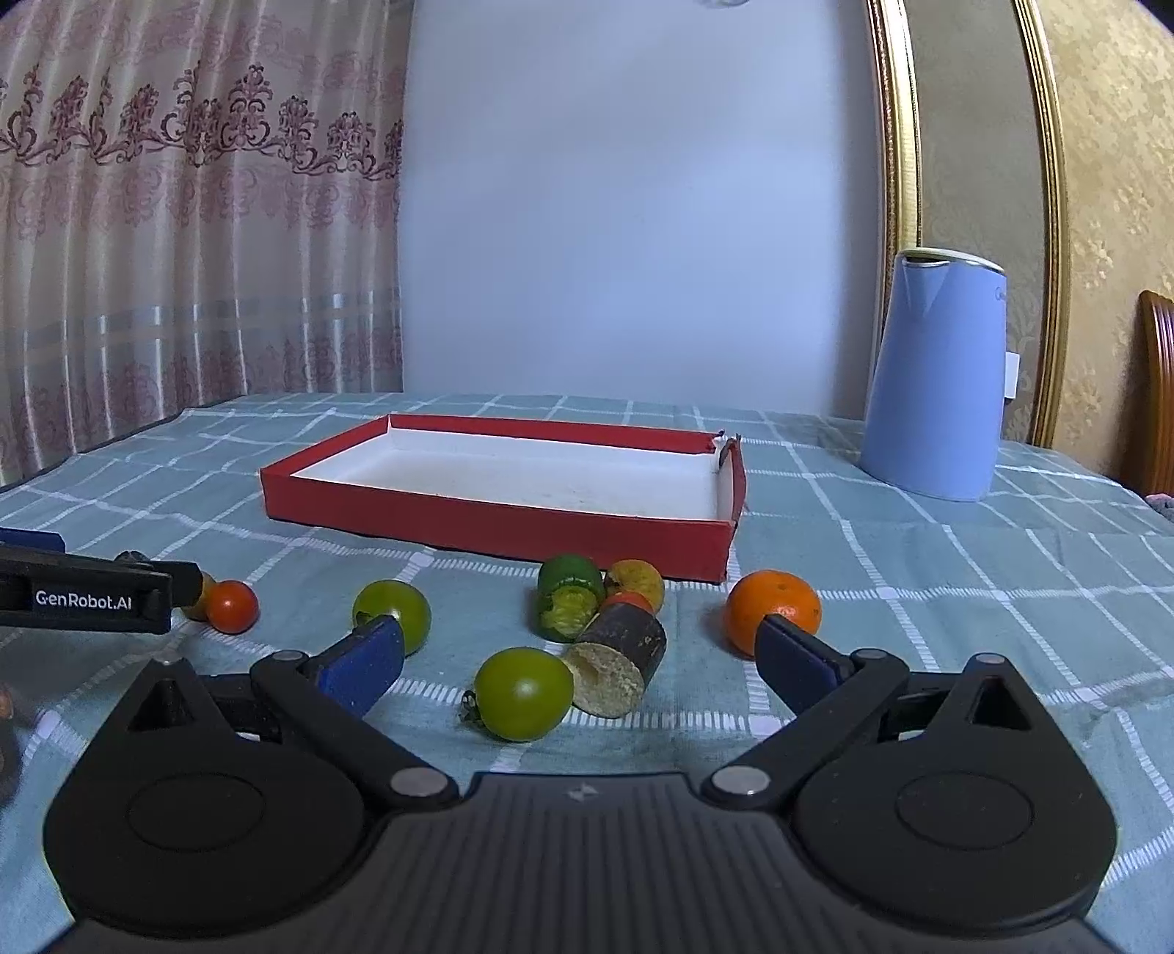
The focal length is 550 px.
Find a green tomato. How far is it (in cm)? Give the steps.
Position in the image: (525, 694)
Opposite edges: (481, 666), (559, 723)
Apparent size = sqrt((559 - 481)**2 + (723 - 666)**2) = 97 px
True size ~ 3.2 cm
Distance from the camera = focal length * true size / apparent size = 550 * 3.2 / 97 = 18.1 cm
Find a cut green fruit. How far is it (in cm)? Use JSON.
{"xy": [569, 605], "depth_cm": 23.4}
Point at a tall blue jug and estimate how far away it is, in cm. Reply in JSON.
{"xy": [936, 382], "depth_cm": 40.4}
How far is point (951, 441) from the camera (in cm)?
40.7
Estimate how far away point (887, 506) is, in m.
0.398
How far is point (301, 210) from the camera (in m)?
1.091
